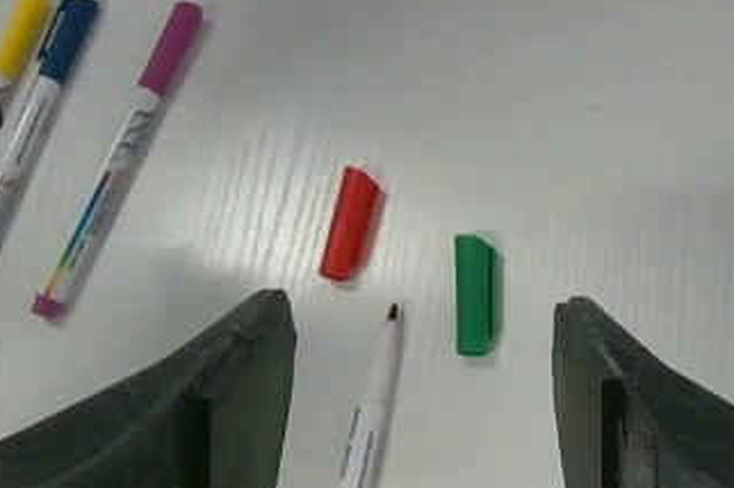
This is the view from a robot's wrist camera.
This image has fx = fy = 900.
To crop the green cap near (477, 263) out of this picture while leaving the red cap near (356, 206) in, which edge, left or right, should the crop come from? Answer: right
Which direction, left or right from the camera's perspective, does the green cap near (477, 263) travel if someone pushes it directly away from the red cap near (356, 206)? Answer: right
